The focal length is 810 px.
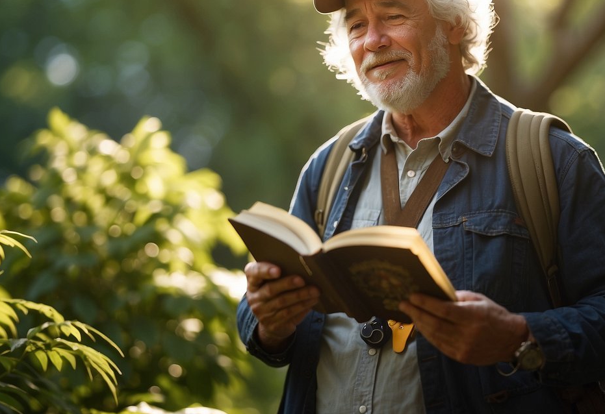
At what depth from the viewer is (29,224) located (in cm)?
393

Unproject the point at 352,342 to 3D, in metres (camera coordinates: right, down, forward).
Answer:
(0.16, 0.43, 2.57)

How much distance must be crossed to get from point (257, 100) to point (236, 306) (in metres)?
10.7

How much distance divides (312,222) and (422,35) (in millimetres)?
767

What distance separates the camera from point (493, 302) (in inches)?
82.9

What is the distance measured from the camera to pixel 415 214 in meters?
2.55

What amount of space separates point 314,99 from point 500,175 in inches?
452

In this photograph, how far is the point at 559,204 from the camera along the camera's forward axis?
240 centimetres

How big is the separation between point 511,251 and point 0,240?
1519 millimetres

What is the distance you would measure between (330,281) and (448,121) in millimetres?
905

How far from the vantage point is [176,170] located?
4.08m

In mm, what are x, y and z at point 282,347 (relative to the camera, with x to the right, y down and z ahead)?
(-65, 459, 2651)

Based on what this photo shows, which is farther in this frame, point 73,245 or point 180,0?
point 180,0

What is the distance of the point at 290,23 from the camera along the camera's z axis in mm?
13904

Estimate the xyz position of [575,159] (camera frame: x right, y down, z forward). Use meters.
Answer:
(0.82, -0.14, 2.40)

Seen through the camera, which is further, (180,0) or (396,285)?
(180,0)

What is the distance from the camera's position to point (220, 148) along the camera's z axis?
15.5 m

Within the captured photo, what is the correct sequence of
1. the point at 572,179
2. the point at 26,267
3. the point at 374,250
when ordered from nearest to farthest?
the point at 374,250 < the point at 572,179 < the point at 26,267

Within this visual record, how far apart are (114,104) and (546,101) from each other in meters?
12.7

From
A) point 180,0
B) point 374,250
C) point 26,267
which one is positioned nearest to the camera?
point 374,250

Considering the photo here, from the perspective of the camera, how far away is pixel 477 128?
2618mm

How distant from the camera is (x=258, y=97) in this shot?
560 inches
